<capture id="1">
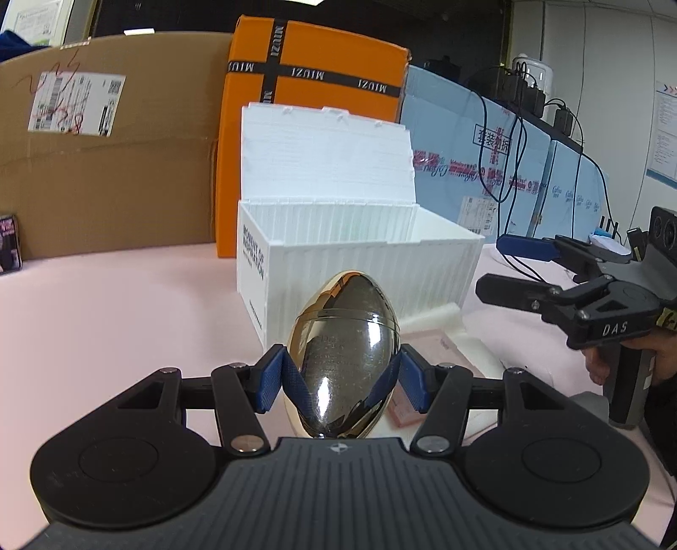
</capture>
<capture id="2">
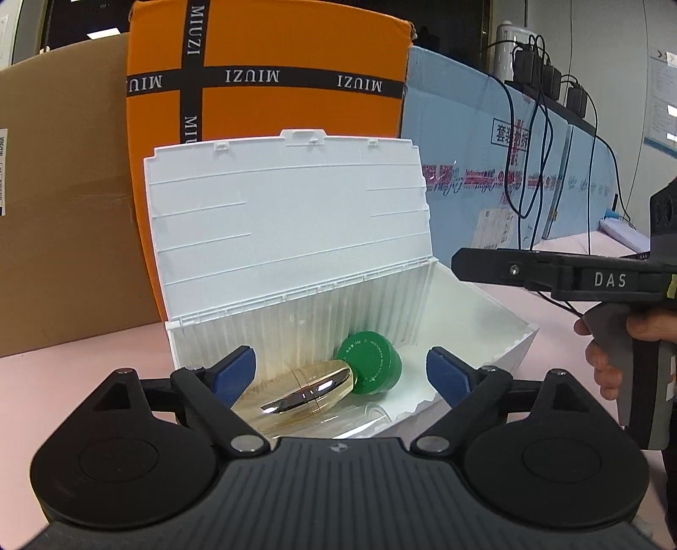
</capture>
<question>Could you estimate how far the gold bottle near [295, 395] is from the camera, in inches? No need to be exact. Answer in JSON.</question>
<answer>{"answer_in": 8}</answer>
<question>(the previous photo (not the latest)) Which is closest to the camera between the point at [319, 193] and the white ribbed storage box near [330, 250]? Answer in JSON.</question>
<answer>{"answer": "white ribbed storage box near [330, 250]"}</answer>
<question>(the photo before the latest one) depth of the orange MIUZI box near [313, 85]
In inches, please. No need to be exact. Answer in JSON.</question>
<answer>{"answer_in": 12}</answer>
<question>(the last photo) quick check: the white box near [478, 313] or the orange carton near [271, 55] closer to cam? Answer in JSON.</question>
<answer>{"answer": "orange carton"}</answer>
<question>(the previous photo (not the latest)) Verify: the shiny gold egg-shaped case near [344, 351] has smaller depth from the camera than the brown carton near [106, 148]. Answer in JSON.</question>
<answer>{"answer": true}</answer>
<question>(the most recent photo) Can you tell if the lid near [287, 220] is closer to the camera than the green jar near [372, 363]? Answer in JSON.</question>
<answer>{"answer": true}</answer>
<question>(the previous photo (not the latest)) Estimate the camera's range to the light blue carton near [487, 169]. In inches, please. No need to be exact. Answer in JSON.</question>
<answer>{"answer_in": 21}</answer>
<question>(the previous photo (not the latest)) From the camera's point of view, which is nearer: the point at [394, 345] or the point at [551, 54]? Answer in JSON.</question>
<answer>{"answer": "point at [394, 345]"}</answer>
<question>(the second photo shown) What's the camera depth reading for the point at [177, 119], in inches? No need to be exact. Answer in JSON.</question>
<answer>{"answer_in": 7}</answer>
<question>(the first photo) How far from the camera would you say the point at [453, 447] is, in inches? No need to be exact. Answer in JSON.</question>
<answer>{"answer_in": 2}</answer>
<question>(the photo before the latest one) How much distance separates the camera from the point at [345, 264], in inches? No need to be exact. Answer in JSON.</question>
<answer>{"answer_in": 9}</answer>
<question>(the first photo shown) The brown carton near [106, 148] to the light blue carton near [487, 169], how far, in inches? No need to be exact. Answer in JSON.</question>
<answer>{"answer_in": 24}</answer>
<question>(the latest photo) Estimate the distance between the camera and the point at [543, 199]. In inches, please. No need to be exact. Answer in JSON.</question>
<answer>{"answer_in": 20}</answer>
